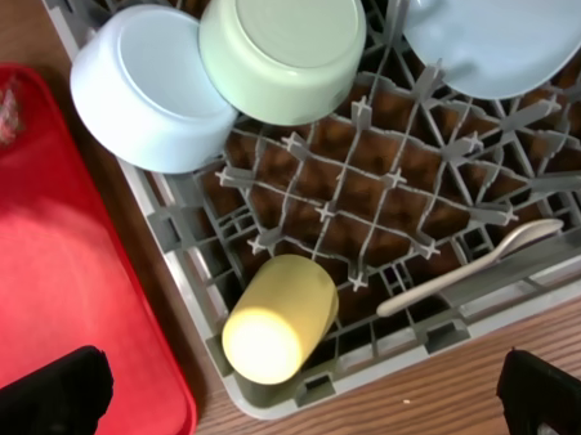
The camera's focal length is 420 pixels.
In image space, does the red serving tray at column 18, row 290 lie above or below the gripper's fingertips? Above.
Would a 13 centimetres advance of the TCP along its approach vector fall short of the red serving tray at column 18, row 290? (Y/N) Y.
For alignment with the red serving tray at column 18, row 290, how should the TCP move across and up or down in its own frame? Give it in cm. 28.6 centimetres left, then 16.8 centimetres down.
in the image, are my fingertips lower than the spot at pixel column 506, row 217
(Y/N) Y.
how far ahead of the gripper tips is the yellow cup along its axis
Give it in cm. 14.7 centimetres.
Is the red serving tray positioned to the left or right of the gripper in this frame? Left.
